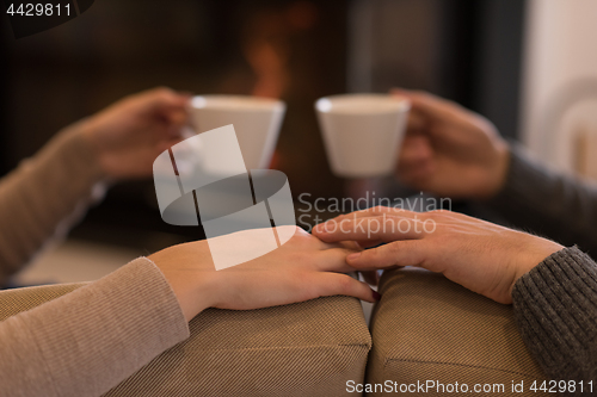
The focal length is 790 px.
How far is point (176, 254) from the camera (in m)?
0.515
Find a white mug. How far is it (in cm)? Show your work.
Location: (244, 121)
Opposite edges: (191, 100), (277, 138)
Size in pixels = √((277 - 191)² + (138 - 100)²) = 94 px
Real size ≈ 8.0 cm
Distance from the camera = focal length · real size / size in pixels = 790 · 8.0 / 94 = 67.2 cm
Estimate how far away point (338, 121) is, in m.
0.697
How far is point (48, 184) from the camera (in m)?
0.836
